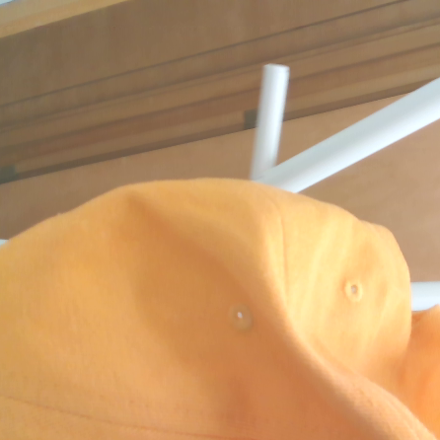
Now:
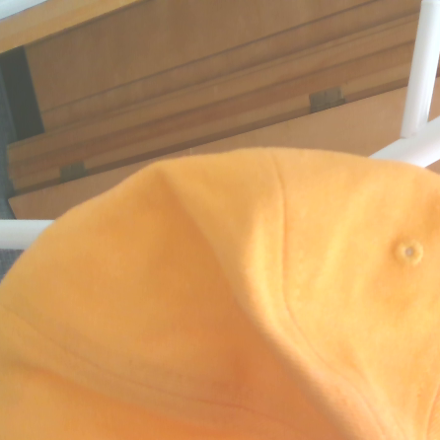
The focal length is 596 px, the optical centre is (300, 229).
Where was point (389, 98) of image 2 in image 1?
[319, 119]
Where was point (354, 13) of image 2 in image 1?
[289, 36]
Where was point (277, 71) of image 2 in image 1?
[213, 87]
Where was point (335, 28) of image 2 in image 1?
[271, 49]
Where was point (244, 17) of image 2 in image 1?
[182, 32]
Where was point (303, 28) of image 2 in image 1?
[240, 46]
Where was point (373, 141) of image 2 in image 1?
hidden
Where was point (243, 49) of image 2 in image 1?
[180, 63]
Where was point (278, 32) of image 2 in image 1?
[216, 48]
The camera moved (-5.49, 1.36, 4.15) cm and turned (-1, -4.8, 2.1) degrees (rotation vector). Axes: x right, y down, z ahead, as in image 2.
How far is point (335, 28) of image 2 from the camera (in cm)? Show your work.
In image 1: (271, 49)
Lens distortion: small
Corrected for the turn = (271, 49) rotated by (1, 4.8, -2.1) degrees = (314, 38)
Parallax in x = 314 - 335 = -21 px
Pixels from centre = 314 - 300 = 14 px
Depth = (focal length * move right - pixels from centre * move ahead) / parallax = (596 * (-5.49) - 14 * 4.15) / (-21) = (-3272.04 - 58.1) / (-21) = -3330.14 / (-21) = 158.6 cm
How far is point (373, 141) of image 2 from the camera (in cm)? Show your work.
In image 1: hidden, so can't triangulate
Estimated depth: about 158.4 cm
